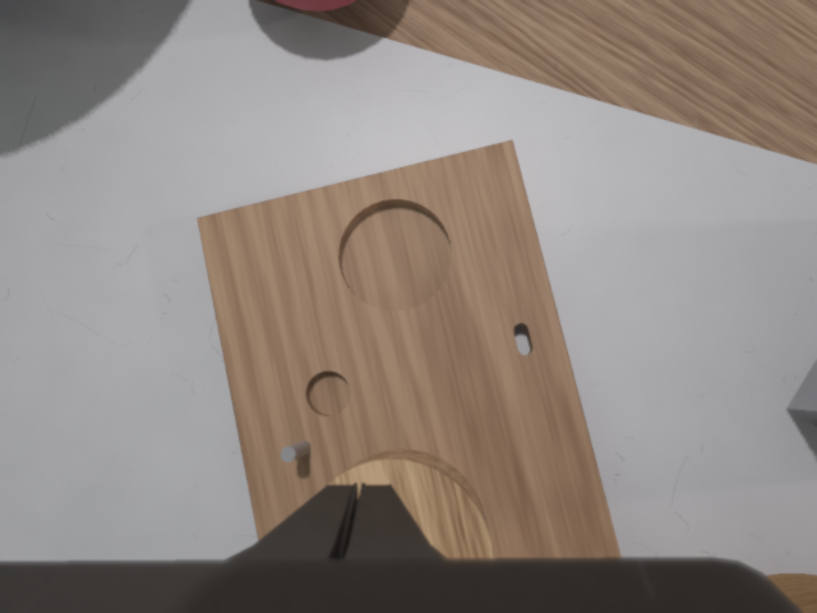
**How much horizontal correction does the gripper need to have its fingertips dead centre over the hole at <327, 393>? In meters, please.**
0.03

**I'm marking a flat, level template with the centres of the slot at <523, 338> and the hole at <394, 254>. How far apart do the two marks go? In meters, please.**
0.05

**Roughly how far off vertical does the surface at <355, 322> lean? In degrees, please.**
90

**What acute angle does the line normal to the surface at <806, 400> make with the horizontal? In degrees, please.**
0

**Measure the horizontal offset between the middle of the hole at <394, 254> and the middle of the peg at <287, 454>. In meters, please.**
0.07

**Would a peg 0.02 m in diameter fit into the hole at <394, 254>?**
Yes.

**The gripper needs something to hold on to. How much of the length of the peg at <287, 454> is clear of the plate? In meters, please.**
0.02

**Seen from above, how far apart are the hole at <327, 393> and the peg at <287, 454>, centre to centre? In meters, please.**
0.02

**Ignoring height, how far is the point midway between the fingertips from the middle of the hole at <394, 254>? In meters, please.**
0.07

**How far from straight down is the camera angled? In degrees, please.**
8

